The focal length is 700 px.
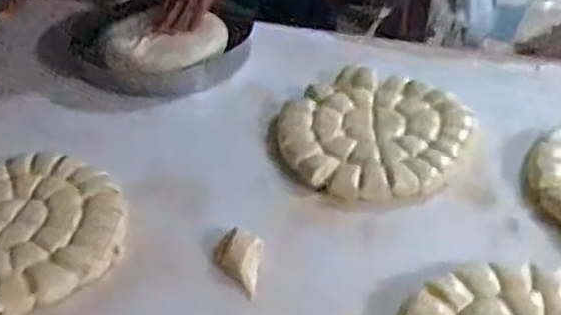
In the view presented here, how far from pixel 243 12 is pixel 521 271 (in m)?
0.72

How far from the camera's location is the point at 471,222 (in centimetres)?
86.3

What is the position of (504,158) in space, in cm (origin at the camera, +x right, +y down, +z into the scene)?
(29.0, 0.2, 93.1)

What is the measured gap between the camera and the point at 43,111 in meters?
1.05

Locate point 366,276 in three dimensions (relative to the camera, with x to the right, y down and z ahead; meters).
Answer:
(0.101, 0.141, 0.836)

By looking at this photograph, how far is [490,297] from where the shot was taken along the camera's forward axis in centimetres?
73.0

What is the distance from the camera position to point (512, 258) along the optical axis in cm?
82.0

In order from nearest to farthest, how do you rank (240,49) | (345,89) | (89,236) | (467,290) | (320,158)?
1. (467,290)
2. (89,236)
3. (320,158)
4. (345,89)
5. (240,49)

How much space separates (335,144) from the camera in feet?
3.12

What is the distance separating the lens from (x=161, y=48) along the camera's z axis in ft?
3.82

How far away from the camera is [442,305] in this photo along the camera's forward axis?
2.371 feet

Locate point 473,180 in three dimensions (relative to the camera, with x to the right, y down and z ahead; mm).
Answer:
(245, 30, 912)

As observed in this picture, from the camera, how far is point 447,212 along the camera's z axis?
34.42 inches

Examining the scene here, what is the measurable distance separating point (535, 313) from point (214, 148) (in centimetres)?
58.9

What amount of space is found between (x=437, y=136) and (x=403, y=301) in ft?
0.98

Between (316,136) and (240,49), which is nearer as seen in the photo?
(316,136)

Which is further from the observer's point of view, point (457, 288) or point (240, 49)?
point (240, 49)

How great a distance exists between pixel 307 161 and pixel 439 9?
6.291 ft

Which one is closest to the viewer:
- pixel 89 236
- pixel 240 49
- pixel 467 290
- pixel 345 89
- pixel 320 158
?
pixel 467 290

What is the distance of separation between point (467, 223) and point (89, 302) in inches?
17.97

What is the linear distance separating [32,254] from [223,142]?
0.44 m

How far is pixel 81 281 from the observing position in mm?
767

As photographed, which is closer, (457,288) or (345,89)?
(457,288)
